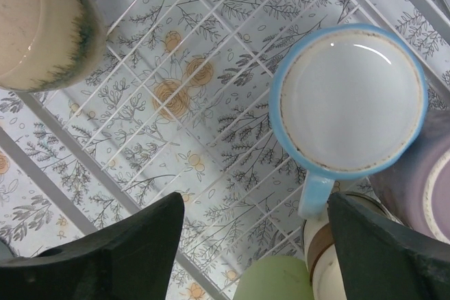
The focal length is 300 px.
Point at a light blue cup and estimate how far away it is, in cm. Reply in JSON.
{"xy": [349, 94], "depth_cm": 15.1}
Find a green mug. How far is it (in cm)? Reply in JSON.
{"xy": [272, 299], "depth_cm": 20.5}
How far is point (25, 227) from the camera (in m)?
0.343
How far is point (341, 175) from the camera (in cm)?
15.8
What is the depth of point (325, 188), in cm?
16.9
